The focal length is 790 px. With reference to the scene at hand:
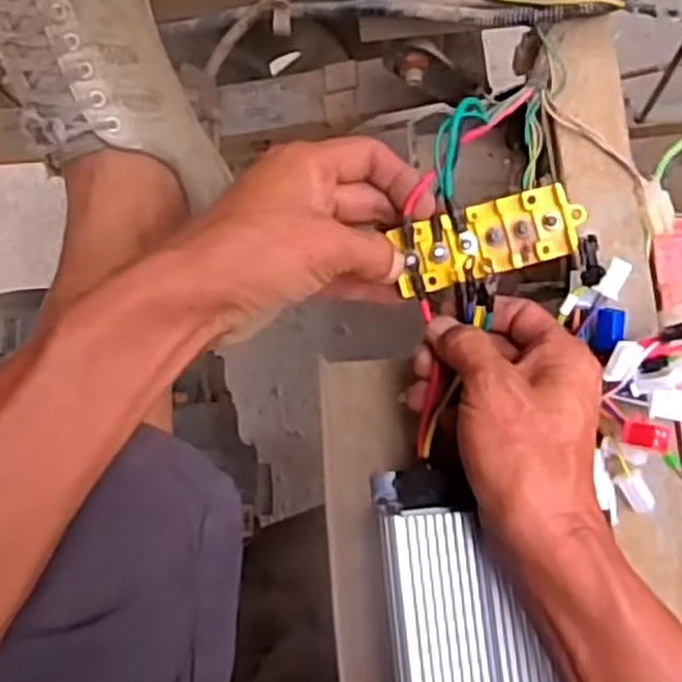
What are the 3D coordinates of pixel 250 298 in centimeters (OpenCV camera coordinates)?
(-4.0, -2.1, 35.1)

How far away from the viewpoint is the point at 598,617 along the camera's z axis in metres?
0.326

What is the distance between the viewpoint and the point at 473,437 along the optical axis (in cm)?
35.8

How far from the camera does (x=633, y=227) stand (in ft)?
1.378

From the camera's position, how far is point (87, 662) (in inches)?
12.48

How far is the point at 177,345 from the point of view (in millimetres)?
343

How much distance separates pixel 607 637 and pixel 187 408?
0.377 metres

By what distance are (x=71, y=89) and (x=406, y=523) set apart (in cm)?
29.7

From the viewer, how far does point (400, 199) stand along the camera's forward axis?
1.334 feet

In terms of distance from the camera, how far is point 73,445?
312mm

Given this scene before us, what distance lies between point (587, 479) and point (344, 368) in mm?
169

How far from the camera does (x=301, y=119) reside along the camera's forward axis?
62.3cm

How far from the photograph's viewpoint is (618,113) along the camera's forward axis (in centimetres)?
42.5

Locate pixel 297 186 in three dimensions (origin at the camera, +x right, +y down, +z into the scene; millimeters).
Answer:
(-20, -75, 371)

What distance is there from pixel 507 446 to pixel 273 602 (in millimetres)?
377

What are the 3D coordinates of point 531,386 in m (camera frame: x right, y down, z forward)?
(0.089, 0.019, 0.366)
